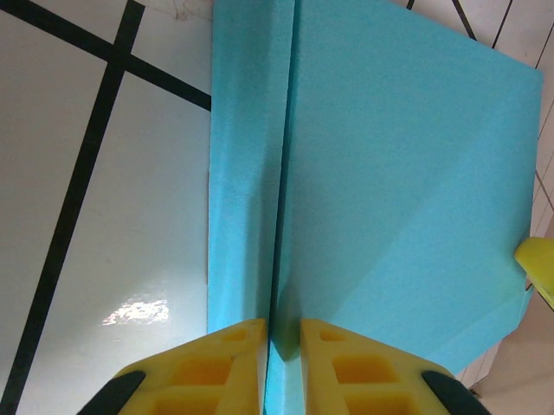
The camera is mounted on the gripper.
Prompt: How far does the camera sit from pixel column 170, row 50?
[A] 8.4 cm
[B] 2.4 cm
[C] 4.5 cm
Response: [A] 8.4 cm

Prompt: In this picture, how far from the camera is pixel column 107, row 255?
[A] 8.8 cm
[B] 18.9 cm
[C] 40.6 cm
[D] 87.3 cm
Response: [A] 8.8 cm

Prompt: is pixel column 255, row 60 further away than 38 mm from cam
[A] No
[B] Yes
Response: [B] Yes

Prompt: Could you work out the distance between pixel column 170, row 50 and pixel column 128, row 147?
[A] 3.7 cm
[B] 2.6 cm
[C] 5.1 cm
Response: [B] 2.6 cm

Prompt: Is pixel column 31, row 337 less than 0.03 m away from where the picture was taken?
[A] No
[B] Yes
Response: [A] No

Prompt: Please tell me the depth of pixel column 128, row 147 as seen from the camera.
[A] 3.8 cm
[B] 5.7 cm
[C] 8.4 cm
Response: [C] 8.4 cm

